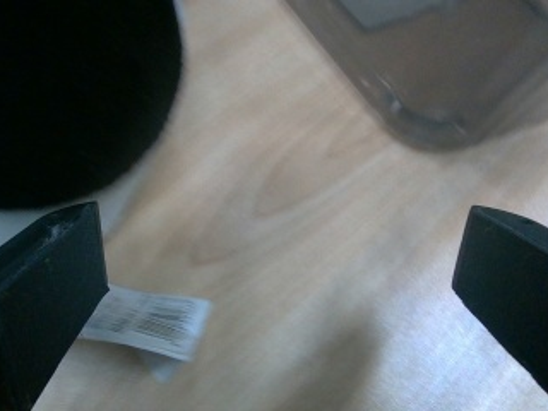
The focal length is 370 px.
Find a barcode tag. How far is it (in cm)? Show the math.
Location: (148, 321)
Edges: (139, 349), (151, 294)
Size in pixels = sqrt((151 - 139)**2 + (349 - 294)**2) = 56 px
Actual size ~ 1.7 cm
Depth = focal length * actual size / size in pixels = 370 * 1.7 / 56 = 11.2 cm
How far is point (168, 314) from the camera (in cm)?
12.0
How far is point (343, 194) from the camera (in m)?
0.141
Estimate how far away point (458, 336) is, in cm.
11.8
